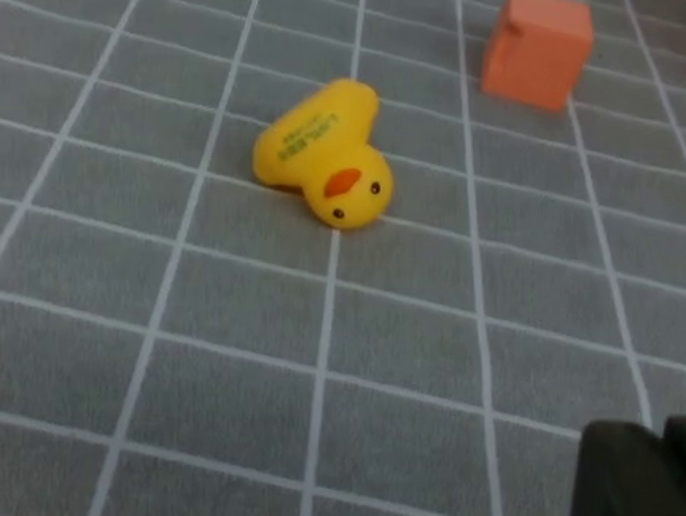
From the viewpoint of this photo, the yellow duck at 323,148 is 29.7 cm away.
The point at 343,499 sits 23.6 cm from the camera.
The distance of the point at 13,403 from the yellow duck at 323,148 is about 12.1 cm.
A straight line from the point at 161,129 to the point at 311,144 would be 6.4 cm long.
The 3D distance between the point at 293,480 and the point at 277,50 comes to 21.2 cm.
